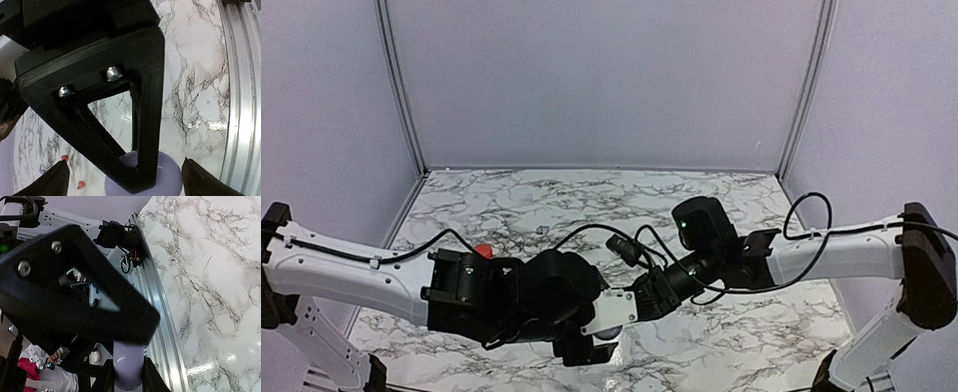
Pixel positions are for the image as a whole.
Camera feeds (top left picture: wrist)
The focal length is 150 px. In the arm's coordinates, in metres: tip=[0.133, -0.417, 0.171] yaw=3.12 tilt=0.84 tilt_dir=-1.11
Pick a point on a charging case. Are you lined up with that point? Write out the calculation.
Charging case: at (166, 178)
Where the gripper would land if lowered straight down: (125, 169)
Error right in the picture: about 0.029 m
Error up in the picture: about -0.002 m
Picture right, in the arm's axes = (cos(yaw), sin(yaw)) = (cos(3.12), sin(3.12)) = (-1.000, 0.022)
Picture up, in the arm's axes = (-sin(yaw), cos(yaw)) = (-0.022, -1.000)
Move = error right * picture right + error up * picture up = 0.029 * (-1.000, 0.022) + (-0.002) * (-0.022, -1.000) = (-0.029, 0.003) m
Goal = tip + move = (0.133, -0.417) + (-0.029, 0.003) = (0.104, -0.414) m
Length of the move = sqrt((-0.029)^2 + 0.003^2) = 0.029 m
Lined up (within 0.02 m)? 0.029 >= 0.02, so no
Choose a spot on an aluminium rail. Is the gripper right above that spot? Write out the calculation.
Aluminium rail: at (242, 115)
Where the gripper would land if lowered straight down: (125, 169)
Error right in the picture: about 0.121 m
Error up in the picture: about 0.039 m
Picture right, in the arm's axes = (cos(yaw), sin(yaw)) = (cos(3.12), sin(3.12)) = (-1.000, 0.022)
Picture up, in the arm's axes = (-sin(yaw), cos(yaw)) = (-0.022, -1.000)
Move = error right * picture right + error up * picture up = 0.121 * (-1.000, 0.022) + 0.039 * (-0.022, -1.000) = (-0.122, -0.036) m
Goal = tip + move = (0.133, -0.417) + (-0.122, -0.036) = (0.011, -0.453) m
Length of the move = sqrt((-0.122)^2 + (-0.036)^2) = 0.127 m
Lined up (within 0.02 m)? 0.127 >= 0.02, so no
